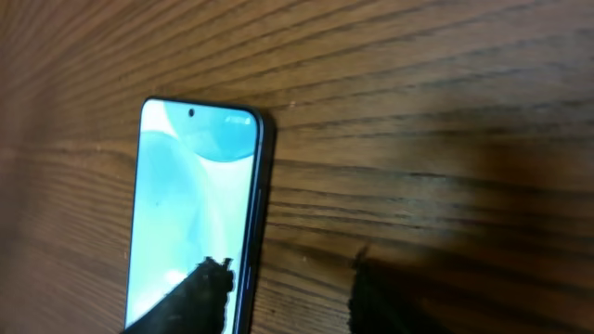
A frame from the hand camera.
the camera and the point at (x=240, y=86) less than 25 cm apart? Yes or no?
Yes.
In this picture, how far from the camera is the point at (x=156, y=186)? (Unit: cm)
About 13.7 cm.
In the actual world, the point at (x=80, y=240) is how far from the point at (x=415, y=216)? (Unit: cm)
About 20.7 cm.
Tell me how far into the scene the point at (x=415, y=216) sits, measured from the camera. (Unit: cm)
About 9.0 cm.
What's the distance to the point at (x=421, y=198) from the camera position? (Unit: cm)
About 8.8 cm.
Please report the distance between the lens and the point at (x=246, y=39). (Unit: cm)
About 11.9 cm.
